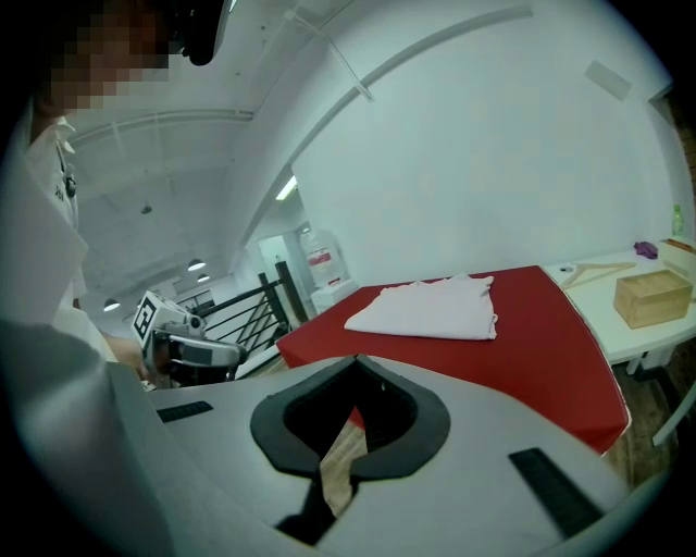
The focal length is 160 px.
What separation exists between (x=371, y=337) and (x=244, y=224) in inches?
126.27

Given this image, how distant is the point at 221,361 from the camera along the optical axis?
14.7cm

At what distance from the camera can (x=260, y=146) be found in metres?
1.577

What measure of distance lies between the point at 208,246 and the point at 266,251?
1.977 metres

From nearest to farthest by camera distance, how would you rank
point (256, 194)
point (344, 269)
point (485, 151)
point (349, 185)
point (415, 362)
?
point (415, 362), point (485, 151), point (349, 185), point (344, 269), point (256, 194)

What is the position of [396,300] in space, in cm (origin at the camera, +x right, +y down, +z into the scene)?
(20.0, 12.1, 78.0)

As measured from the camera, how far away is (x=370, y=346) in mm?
518

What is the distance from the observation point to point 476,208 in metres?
0.665

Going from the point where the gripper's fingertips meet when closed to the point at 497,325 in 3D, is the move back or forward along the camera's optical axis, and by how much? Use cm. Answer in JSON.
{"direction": "forward", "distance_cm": 26.1}

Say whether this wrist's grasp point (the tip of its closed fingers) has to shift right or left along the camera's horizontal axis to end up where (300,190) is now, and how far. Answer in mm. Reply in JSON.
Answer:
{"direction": "left", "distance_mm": 527}

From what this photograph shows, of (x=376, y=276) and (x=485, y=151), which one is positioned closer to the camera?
(x=485, y=151)

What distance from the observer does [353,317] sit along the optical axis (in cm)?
75.3

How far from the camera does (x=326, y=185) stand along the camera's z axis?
1.223 m

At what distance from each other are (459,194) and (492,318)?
2.080 feet

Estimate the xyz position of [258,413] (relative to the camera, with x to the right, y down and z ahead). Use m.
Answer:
(-0.033, 0.047, 0.041)

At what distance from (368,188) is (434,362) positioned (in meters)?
1.035

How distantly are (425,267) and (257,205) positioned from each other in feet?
7.683

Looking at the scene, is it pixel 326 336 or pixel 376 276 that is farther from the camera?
pixel 376 276

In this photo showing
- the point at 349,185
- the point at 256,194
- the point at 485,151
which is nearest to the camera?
the point at 485,151

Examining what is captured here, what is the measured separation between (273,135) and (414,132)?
1.580m

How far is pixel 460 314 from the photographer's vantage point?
0.461 metres

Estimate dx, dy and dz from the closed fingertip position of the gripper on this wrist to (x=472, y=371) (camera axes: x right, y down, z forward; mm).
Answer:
(261, 154, 174)

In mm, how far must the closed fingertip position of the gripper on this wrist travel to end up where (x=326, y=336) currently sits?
631

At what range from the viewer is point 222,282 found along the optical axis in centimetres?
487.1

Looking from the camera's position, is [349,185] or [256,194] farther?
[256,194]

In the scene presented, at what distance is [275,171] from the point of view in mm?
1515

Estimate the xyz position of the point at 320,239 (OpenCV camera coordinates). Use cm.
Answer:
(-26.4, -27.3, 120.6)
